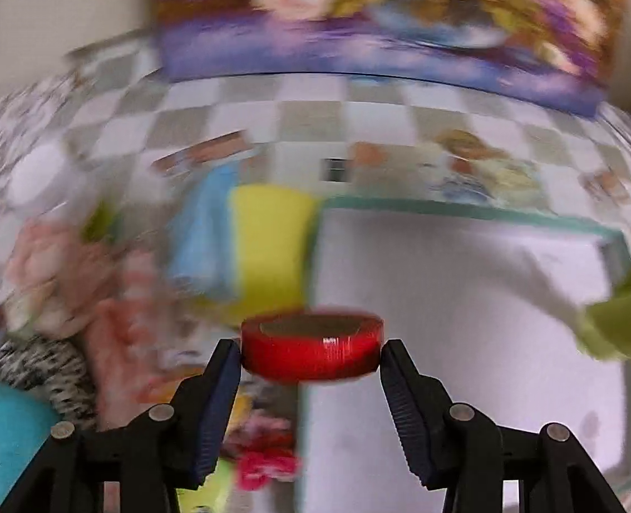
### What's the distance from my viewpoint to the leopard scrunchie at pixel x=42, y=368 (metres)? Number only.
0.143

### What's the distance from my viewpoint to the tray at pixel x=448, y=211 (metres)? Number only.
0.237

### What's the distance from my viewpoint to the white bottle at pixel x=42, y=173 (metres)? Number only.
0.155

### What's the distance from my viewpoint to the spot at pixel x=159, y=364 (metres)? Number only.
0.191

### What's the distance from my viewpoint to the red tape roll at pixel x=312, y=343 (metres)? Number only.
0.103

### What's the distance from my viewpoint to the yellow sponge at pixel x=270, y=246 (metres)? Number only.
0.201

